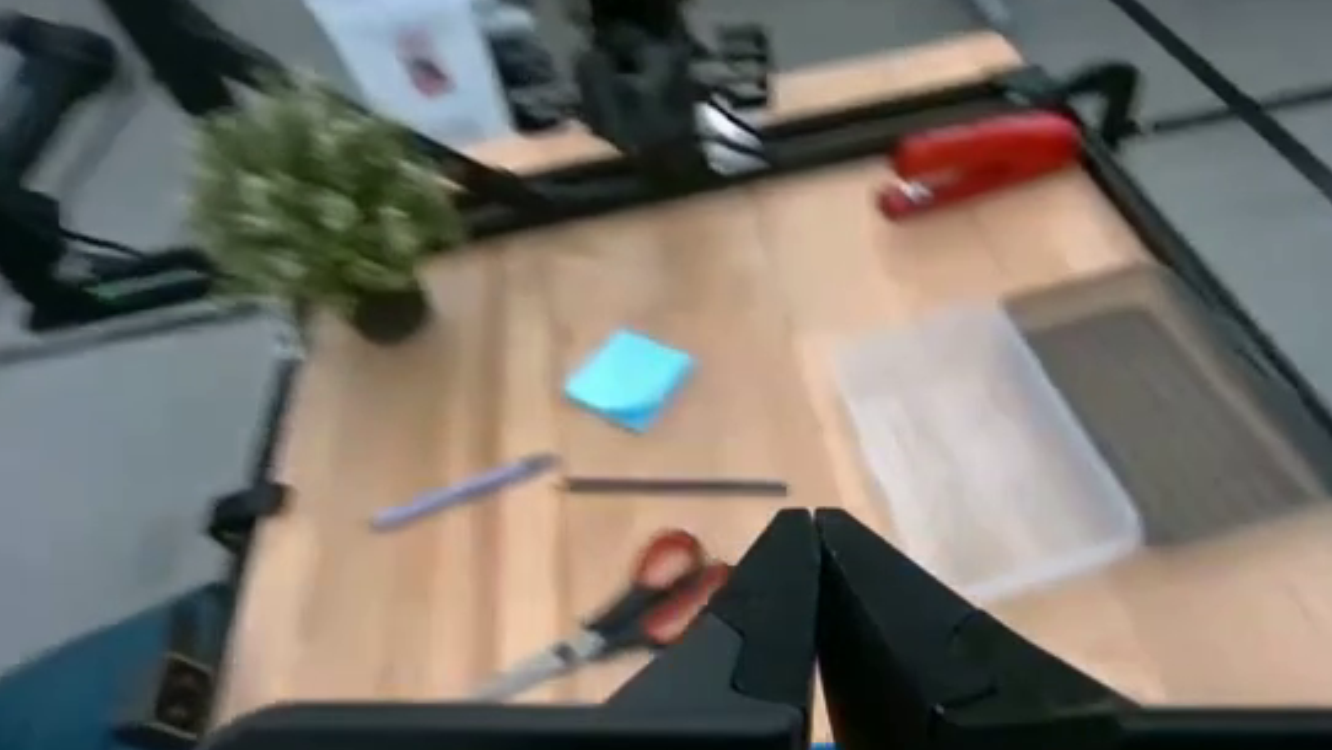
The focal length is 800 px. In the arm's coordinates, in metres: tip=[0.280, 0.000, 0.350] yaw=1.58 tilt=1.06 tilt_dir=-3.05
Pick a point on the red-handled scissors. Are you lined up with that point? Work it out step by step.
Red-handled scissors: pixel (674, 581)
Spot straight below the gripper: below the picture
Gap right in the picture: about -0.097 m
Gap up in the picture: about 0.180 m
Picture right, in the arm's axes = (cos(yaw), sin(yaw)) = (cos(1.58), sin(1.58)) = (-0.009, 1.000)
Picture up, in the arm's axes = (-sin(yaw), cos(yaw)) = (-1.000, -0.009)
Move = gap right * picture right + gap up * picture up = -0.097 * (-0.009, 1.000) + 0.180 * (-1.000, -0.009) = (-0.179, -0.099) m
Target = tip + move = (0.280, 0.000) + (-0.179, -0.099) = (0.101, -0.099) m
Distance to move = sqrt((-0.179)^2 + (-0.099)^2) = 0.205 m
Lined up (within 0.02 m)? 0.205 >= 0.02, so no
